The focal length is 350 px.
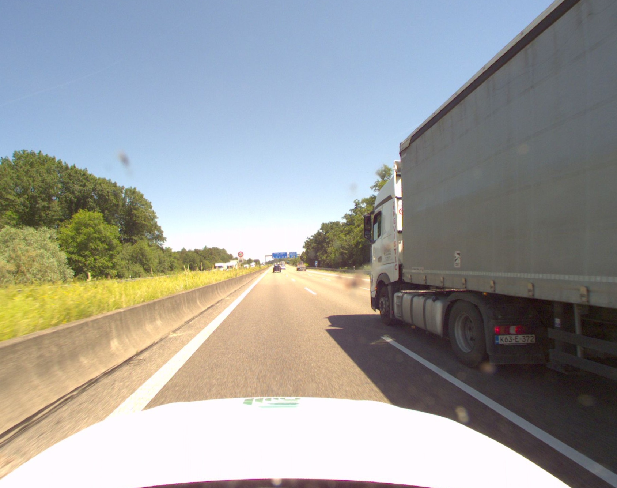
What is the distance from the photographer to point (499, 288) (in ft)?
15.3

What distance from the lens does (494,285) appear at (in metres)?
4.75

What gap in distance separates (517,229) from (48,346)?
5525 mm

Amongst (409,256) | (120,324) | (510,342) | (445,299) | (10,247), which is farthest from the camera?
(10,247)

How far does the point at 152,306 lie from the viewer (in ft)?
24.1

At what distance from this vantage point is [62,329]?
4.04 meters

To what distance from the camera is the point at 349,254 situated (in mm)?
80171

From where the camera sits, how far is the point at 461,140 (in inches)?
224

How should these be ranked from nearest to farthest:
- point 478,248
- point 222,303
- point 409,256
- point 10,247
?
point 478,248, point 409,256, point 222,303, point 10,247

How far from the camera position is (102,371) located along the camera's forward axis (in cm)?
459

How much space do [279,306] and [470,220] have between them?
9.86 metres

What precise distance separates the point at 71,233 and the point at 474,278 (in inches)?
2532

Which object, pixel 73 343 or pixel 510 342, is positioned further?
pixel 510 342

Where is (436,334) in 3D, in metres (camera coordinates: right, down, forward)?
(2.24, 1.62, 6.59)

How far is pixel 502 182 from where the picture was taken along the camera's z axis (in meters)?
4.70

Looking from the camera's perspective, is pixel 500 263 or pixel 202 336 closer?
pixel 500 263

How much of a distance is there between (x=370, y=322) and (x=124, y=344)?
20.9 ft

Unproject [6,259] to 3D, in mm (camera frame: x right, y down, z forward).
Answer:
(-36294, 1828, 38582)

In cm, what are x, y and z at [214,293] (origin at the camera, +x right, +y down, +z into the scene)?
(-426, 220, 1540)

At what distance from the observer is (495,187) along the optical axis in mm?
4847

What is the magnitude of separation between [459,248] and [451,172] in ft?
3.91

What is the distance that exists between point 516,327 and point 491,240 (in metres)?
1.12
